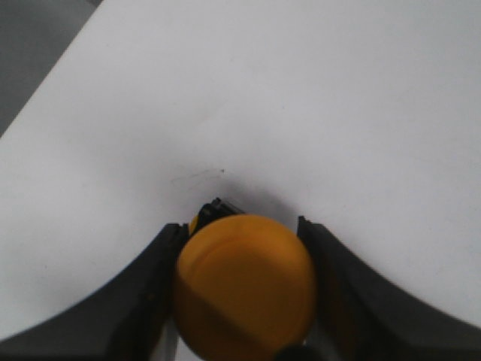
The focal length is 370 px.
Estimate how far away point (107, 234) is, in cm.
16.9
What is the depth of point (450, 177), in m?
0.177
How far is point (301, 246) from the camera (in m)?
0.102
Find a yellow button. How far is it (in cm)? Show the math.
Location: (244, 282)
Edges: (173, 288), (315, 288)
Size in the image = 315 - 173 = 142 px
Real size ≈ 3.7 cm
Depth = focal length · real size / size in the image = 370 · 3.7 / 142 = 9.6 cm
